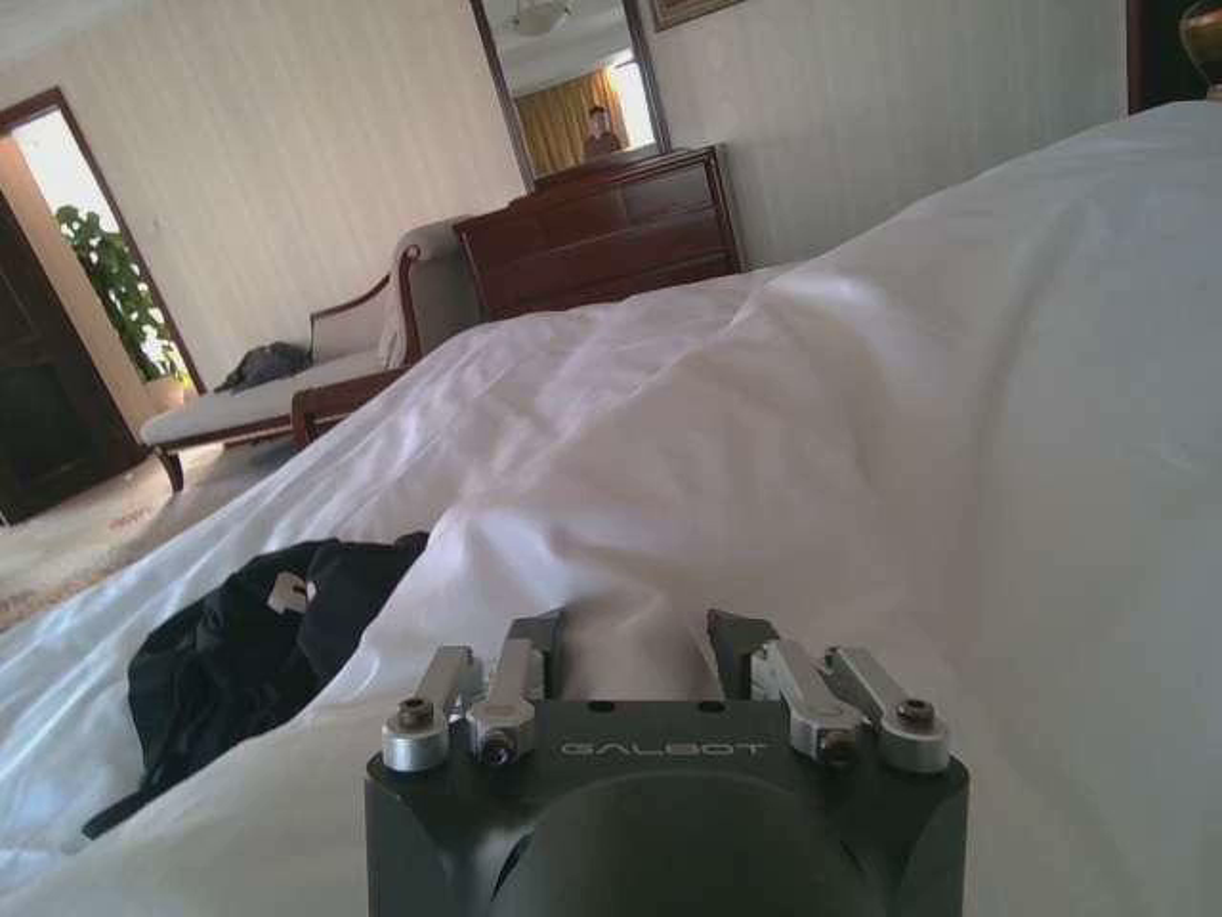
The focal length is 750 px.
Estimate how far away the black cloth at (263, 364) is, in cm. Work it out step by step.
Actual size ≈ 43.9 cm
Edges: (228, 375), (306, 351)
Apparent size = √((306 − 228)² + (375 − 351)²) = 82 px
Depth = focal length × actual size / apparent size = 750 × 43.9 / 82 = 401.5 cm
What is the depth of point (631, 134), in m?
3.32
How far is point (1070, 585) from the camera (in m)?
0.29
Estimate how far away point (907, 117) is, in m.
3.08
